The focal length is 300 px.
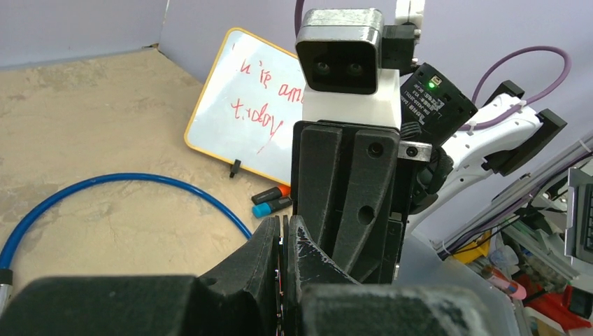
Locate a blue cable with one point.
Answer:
[103, 178]

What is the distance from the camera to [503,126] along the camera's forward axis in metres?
0.365

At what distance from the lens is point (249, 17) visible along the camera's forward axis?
0.775m

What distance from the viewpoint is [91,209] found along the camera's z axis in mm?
459

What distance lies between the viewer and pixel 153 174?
1.816 ft

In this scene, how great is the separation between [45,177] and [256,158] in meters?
0.363

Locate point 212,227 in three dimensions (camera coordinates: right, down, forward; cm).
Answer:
(-16.0, 10.3, 54.6)

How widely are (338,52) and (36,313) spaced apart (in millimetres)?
146

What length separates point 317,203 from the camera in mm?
157

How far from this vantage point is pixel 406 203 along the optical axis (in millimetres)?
181

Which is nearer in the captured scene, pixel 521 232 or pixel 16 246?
pixel 16 246

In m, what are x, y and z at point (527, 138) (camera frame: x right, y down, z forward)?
(0.302, -0.042, 0.396)

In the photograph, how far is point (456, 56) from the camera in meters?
0.649

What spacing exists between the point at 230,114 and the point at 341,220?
1.793 ft

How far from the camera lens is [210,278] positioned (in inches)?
2.89

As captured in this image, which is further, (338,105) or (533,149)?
(533,149)

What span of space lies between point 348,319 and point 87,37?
2.914 ft

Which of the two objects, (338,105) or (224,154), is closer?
(338,105)
